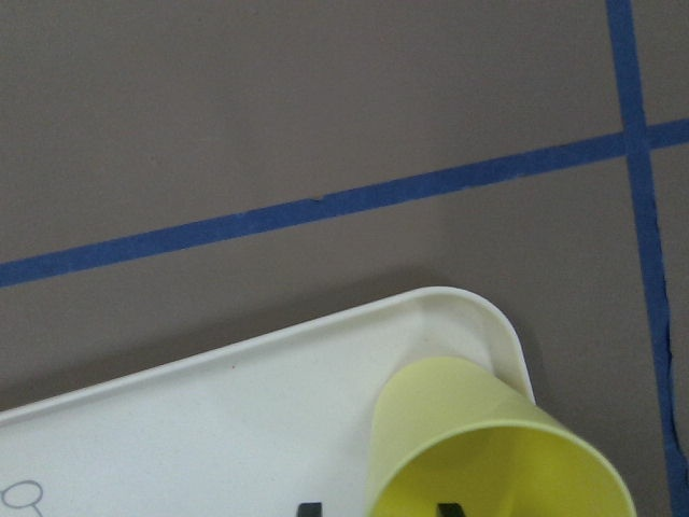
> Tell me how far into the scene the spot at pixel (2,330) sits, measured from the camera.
8.4 in.
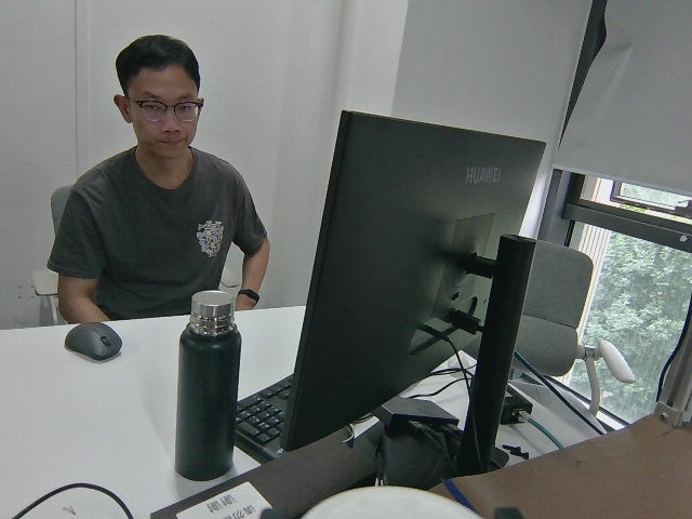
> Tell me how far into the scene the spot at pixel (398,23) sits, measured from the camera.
67.3 in.
